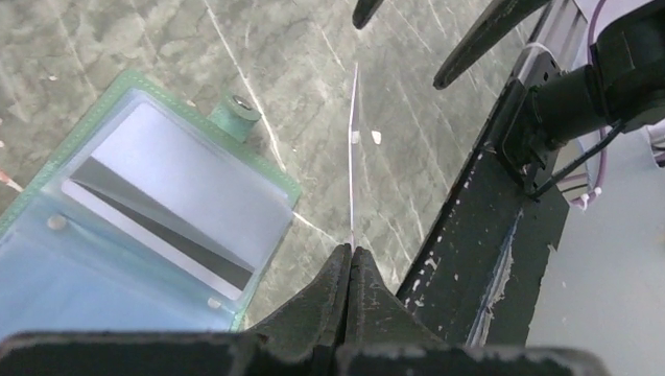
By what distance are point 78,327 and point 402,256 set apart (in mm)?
183

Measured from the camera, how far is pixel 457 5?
1.399ft

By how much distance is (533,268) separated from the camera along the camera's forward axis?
1.209 feet

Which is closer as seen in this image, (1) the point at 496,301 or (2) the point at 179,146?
(2) the point at 179,146

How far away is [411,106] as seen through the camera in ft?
1.12

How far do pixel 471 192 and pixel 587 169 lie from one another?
227 millimetres

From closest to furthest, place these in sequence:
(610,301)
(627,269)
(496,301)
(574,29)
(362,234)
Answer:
(362,234) → (496,301) → (610,301) → (627,269) → (574,29)

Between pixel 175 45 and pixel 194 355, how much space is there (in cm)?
23.8

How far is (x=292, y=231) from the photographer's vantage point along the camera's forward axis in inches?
9.92

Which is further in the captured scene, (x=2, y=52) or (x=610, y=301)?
(x=610, y=301)

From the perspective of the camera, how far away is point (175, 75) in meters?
0.24

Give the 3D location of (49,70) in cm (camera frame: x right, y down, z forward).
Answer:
(-12.2, -5.1, 20.7)

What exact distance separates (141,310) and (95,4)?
0.480ft

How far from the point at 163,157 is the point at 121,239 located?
4.1 cm

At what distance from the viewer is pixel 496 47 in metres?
0.45

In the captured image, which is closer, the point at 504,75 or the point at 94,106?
the point at 94,106

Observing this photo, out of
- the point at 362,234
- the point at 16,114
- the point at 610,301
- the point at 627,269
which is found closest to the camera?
the point at 16,114

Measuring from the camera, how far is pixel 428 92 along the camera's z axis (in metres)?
0.36

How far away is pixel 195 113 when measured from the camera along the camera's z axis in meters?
0.24

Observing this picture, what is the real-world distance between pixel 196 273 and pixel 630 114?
0.36 metres

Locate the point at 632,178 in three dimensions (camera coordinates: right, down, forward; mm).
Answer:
(402, -14, 568)

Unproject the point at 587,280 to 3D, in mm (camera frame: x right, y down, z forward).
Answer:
(252, 91, 421)

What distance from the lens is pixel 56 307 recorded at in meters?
0.18
